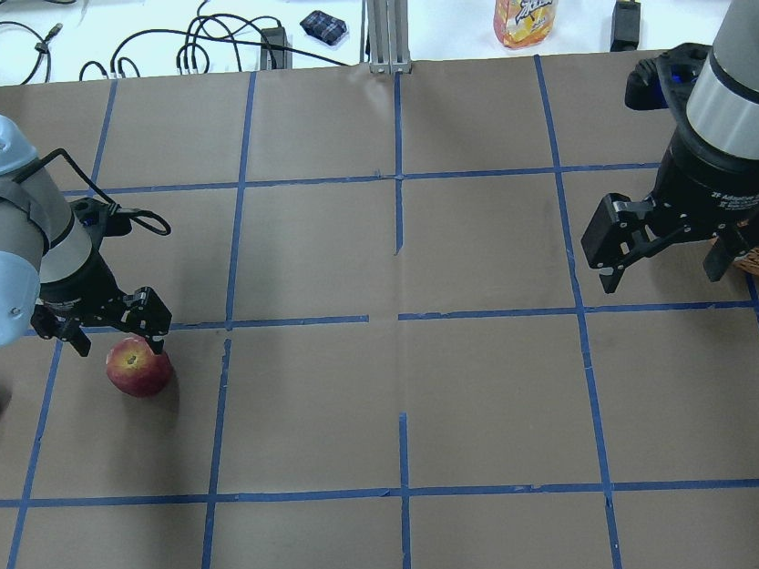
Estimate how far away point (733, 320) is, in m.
0.859
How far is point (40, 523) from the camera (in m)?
0.797
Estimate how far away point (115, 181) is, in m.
1.013
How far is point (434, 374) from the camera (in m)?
0.845
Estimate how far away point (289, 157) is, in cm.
101.1
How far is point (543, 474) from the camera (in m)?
0.789
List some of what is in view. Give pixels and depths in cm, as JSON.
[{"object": "aluminium frame post", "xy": [386, 20], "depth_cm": 97.5}, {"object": "black power adapter", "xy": [624, 22], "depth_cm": 115.8}, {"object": "dark blue checked pouch", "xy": [327, 28], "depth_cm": 120.8}, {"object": "orange juice bottle", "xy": [516, 22], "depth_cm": 114.6}]
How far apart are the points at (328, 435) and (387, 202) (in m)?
0.367
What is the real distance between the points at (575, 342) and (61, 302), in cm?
62.3
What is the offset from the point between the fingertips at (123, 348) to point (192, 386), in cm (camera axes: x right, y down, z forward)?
6.1, 5.4, 8.0
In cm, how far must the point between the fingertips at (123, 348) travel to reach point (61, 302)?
14.5
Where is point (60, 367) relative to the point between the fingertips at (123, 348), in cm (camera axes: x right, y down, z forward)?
-12.7, 3.0, 9.7
